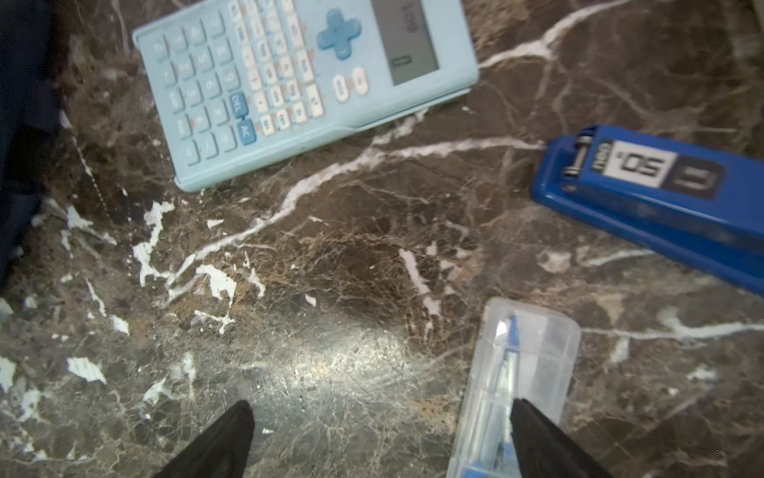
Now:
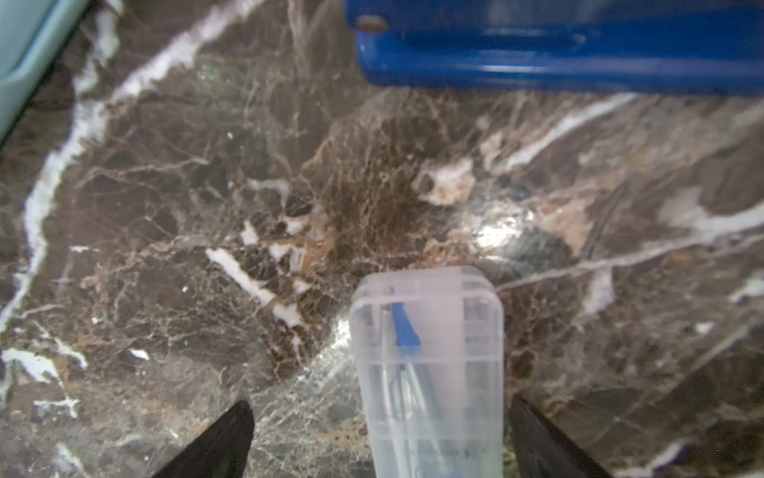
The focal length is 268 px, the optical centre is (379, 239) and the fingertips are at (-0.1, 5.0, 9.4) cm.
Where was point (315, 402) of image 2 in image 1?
[421, 374]
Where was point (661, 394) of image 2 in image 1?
[645, 431]
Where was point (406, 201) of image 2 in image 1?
[530, 263]
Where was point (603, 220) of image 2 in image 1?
[630, 309]
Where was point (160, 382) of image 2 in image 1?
[312, 325]
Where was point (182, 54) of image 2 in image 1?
[442, 150]
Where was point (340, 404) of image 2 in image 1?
[438, 381]
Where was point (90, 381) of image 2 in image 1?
[256, 308]
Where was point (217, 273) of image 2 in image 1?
[399, 264]
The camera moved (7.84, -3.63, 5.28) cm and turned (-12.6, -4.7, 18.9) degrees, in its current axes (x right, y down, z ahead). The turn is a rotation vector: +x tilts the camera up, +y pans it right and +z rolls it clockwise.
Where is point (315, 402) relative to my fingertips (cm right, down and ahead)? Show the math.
Match in image 1: (421, 374)
Lens distortion: small
Without the rotation = (421, 374) rotated by (12.6, 4.7, -18.9) degrees = (470, 287)
Disparity in x = 470 - 315 = 155 px
Pixels from centre = 470 - 379 = 91 px
Depth = (focal length × move right - pixels from centre × move ahead) / disparity = (268 × 7.84 - 91 × 5.28) / 155 = (2101.12 - 480.48) / 155 = 1620.64 / 155 = 10.5 cm
Right of the camera ≈ -2.5 cm
Down from the camera ≈ 6.0 cm
From the fingertips = (right, down, depth) - fingertips = (-2.5, 6.0, 10.5) - (-0.1, 5.0, 9.4) = (-2.4, 1.0, 1.1) cm
Would closing now pinch that exact spot? maybe
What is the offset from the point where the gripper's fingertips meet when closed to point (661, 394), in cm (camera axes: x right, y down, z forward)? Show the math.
Match in image 1: (645, 431)
Lens distortion: small
Without the rotation = (645, 431) rotated by (12.6, 4.7, -18.9) degrees = (704, 272)
Disparity in y = 272 - 394 = -122 px
Pixels from centre = 272 - 239 = 33 px
Depth = (focal length × move down - pixels from centre × move ahead) / disparity = (268 × (-3.63) - 33 × 5.28) / (-122) = (-972.84 - 174.24) / (-122) = -1147.08 / (-122) = 9.4 cm
Right of the camera ≈ 10.0 cm
Down from the camera ≈ 5.1 cm
From the fingertips = (right, down, depth) - fingertips = (10.0, 5.1, 9.4) - (-0.1, 5.0, 9.4) = (10.1, 0.1, 0.0) cm
Would closing now pinch that exact spot? no
